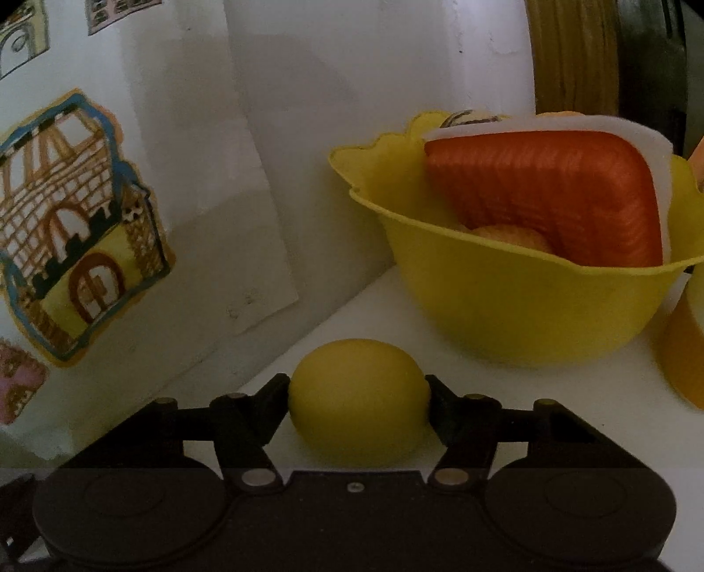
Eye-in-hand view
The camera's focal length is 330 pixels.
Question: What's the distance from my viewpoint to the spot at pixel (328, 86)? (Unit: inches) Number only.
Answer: 6.3

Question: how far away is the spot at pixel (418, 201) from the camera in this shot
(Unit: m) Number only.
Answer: 0.215

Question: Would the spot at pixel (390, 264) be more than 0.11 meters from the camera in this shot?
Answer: Yes.

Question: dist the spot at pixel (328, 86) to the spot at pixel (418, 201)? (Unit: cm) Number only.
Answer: 9.8

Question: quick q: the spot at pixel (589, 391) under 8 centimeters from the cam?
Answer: No.

